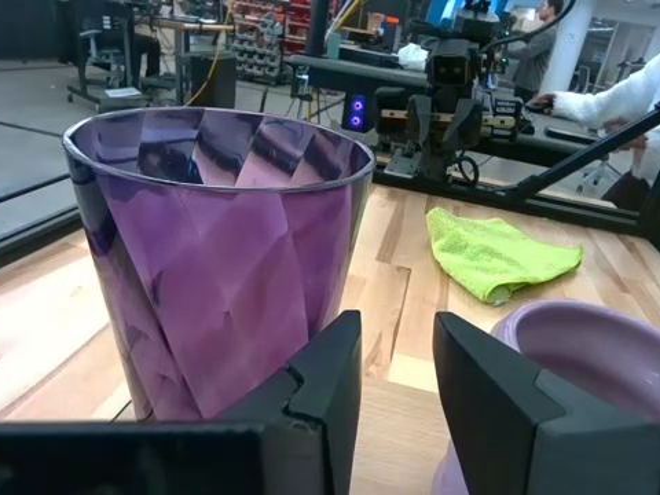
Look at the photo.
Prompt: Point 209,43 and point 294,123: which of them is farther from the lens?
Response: point 209,43

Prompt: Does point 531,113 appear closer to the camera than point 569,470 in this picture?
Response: no

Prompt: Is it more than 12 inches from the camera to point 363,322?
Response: yes

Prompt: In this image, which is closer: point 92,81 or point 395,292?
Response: point 395,292

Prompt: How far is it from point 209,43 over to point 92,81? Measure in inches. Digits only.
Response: 47.3

